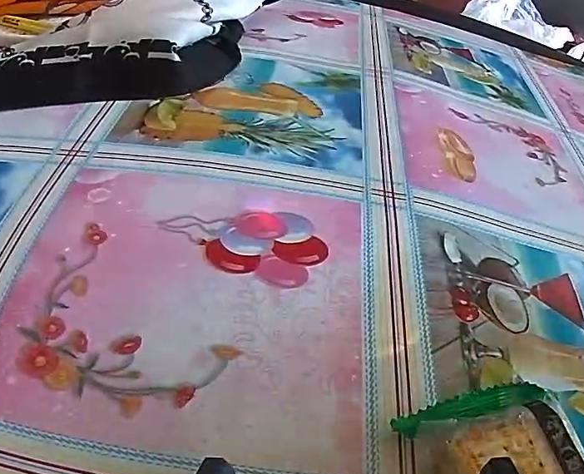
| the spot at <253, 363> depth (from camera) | 6.1 inches |
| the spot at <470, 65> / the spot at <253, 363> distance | 13.6 inches |
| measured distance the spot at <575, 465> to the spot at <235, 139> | 7.9 inches |
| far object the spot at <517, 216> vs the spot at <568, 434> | the spot at <517, 216> |
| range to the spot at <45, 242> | 7.1 inches |
